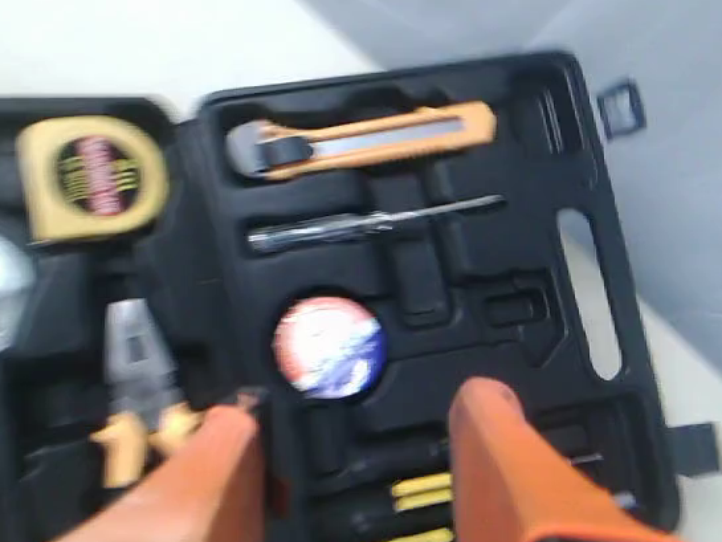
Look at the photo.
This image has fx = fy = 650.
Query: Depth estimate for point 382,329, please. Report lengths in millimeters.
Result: Maybe 344 mm.
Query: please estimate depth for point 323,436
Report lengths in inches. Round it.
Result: About 13 in.
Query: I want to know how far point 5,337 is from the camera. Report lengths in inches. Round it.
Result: I'd say 11 in.
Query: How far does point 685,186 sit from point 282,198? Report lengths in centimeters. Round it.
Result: About 25 cm apart.
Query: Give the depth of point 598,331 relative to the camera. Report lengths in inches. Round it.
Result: The camera is 17 in from point 598,331.
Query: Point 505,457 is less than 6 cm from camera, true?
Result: no
